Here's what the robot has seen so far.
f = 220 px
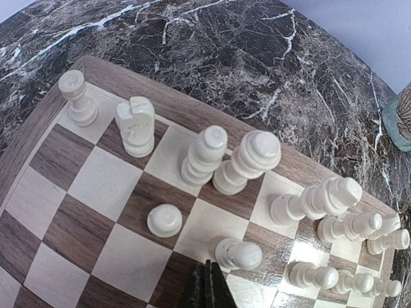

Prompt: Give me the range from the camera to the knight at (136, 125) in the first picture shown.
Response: 87 mm

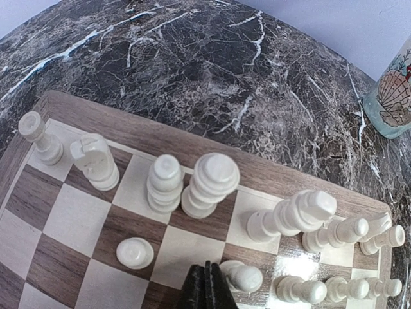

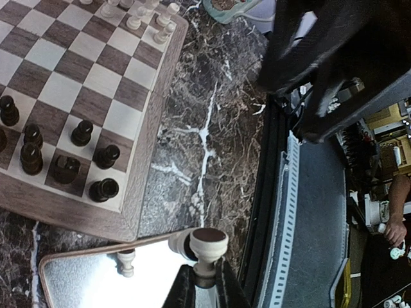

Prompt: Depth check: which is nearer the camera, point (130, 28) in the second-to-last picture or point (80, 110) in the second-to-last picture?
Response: point (80, 110) in the second-to-last picture

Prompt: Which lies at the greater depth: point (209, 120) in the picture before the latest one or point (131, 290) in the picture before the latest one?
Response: point (209, 120) in the picture before the latest one

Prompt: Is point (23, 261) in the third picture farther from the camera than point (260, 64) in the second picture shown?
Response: no

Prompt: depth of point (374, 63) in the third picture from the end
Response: 319 mm

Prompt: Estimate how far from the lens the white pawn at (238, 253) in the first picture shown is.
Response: 80 mm

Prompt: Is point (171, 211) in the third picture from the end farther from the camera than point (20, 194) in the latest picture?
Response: no

